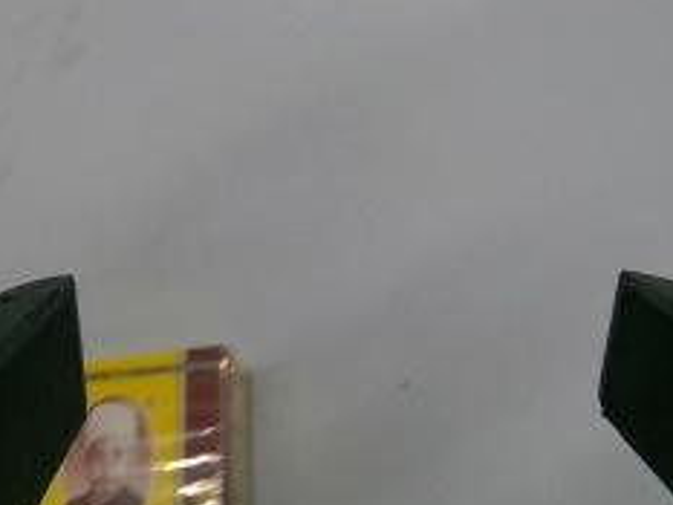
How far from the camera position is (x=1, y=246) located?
203 mm

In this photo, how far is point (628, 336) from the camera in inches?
3.73

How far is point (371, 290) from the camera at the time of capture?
0.181m

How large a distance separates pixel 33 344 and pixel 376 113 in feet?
0.497

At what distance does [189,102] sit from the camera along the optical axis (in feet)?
0.720

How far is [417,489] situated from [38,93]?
0.638 ft

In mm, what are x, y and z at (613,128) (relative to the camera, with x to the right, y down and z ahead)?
(82, -37, 195)

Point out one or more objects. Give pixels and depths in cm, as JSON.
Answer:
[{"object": "yellow box", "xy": [145, 500], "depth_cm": 13.8}]

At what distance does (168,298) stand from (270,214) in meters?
0.041

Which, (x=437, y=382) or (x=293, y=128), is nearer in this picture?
(x=437, y=382)

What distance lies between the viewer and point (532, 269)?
0.178 metres

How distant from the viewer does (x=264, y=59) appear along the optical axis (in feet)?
0.735

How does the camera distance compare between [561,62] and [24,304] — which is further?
[561,62]

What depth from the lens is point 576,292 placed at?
0.174 m

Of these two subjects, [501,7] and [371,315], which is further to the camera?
[501,7]

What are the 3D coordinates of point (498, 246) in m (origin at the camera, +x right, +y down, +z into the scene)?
(0.045, -0.002, 0.182)

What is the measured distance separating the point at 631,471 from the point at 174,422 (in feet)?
0.356

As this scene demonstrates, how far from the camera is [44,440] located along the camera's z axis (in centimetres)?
8.0
